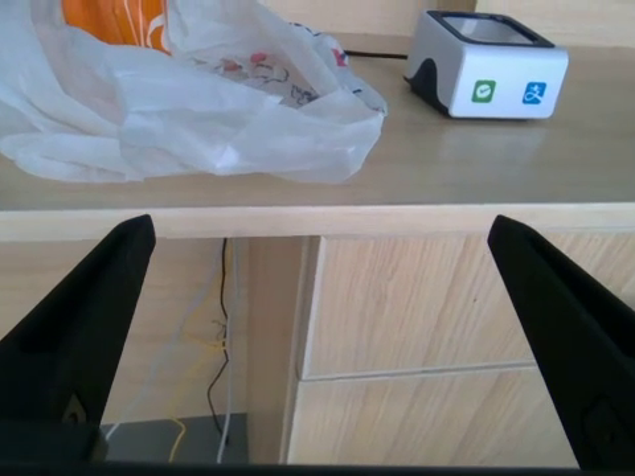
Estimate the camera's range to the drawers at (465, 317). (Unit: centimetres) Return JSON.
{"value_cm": 31.6}
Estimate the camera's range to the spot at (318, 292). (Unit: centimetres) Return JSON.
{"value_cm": 27.4}
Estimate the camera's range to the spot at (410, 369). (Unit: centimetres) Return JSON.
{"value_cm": 34.6}
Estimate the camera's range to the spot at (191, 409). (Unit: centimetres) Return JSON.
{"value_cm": 104.4}
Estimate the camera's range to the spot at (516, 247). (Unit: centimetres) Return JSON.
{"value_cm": 12.0}
